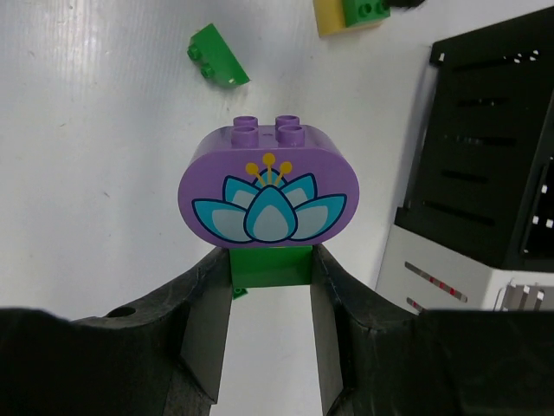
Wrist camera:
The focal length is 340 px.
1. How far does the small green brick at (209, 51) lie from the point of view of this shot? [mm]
The depth of the small green brick at (209, 51) is 245 mm.
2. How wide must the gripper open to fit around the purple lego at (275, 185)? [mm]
The width of the purple lego at (275, 185) is 61 mm.
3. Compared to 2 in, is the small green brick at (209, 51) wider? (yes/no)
No.
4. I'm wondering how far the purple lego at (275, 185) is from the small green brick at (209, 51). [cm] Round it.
The distance of the small green brick at (209, 51) from the purple lego at (275, 185) is about 17 cm.
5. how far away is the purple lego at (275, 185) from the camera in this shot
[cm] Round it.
From where the picture was taken, the purple lego at (275, 185) is about 12 cm away.
